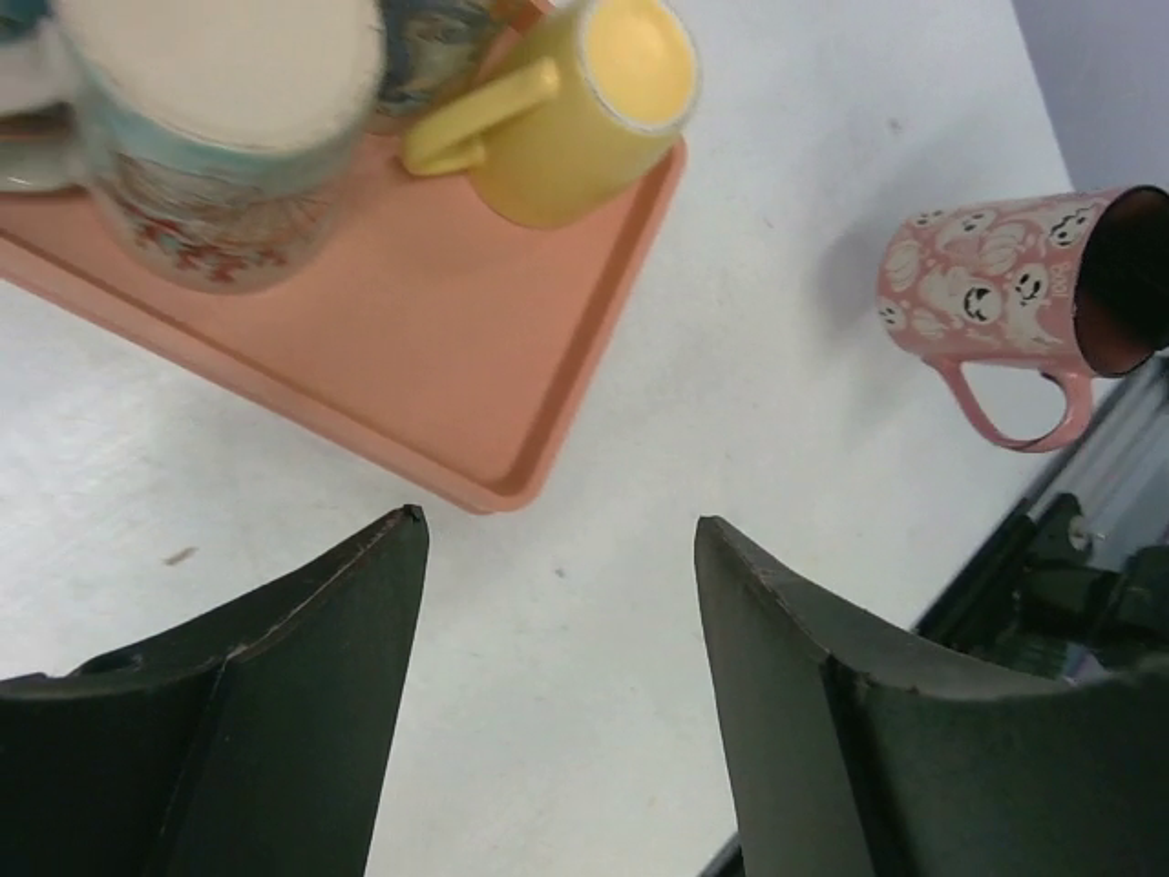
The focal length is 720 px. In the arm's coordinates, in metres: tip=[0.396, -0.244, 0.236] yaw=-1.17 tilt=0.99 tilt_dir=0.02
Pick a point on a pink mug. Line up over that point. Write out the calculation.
Pink mug: pixel (1025, 284)
Going straight down, the gripper lands at: (352, 481)
Offset right in the image ≈ 0.269 m
Offset up in the image ≈ 0.094 m
Image right, in the arm's axes = (cos(yaw), sin(yaw)) = (cos(-1.17), sin(-1.17)) = (0.390, -0.921)
Image up, in the arm's axes = (-sin(yaw), cos(yaw)) = (0.921, 0.390)
Move = offset right * image right + offset up * image up = 0.269 * (0.390, -0.921) + 0.094 * (0.921, 0.390) = (0.191, -0.211) m
Goal = tip + move = (0.396, -0.244) + (0.191, -0.211) = (0.587, -0.455) m
Length of the move = sqrt(0.191^2 + (-0.211)^2) = 0.285 m
Already lined up (within 0.02 m)? 0.285 >= 0.02, so no
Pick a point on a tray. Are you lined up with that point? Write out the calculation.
Tray: pixel (435, 342)
Going straight down, the gripper lands at: (352, 481)
Offset right in the image ≈ 0.036 m
Offset up in the image ≈ 0.067 m
Image right, in the arm's axes = (cos(yaw), sin(yaw)) = (cos(-1.17), sin(-1.17)) = (0.390, -0.921)
Image up, in the arm's axes = (-sin(yaw), cos(yaw)) = (0.921, 0.390)
Move = offset right * image right + offset up * image up = 0.036 * (0.390, -0.921) + 0.067 * (0.921, 0.390) = (0.076, -0.007) m
Goal = tip + move = (0.396, -0.244) + (0.076, -0.007) = (0.472, -0.251) m
Length of the move = sqrt(0.076^2 + (-0.007)^2) = 0.076 m
Lined up (within 0.02 m)? 0.076 >= 0.02, so no
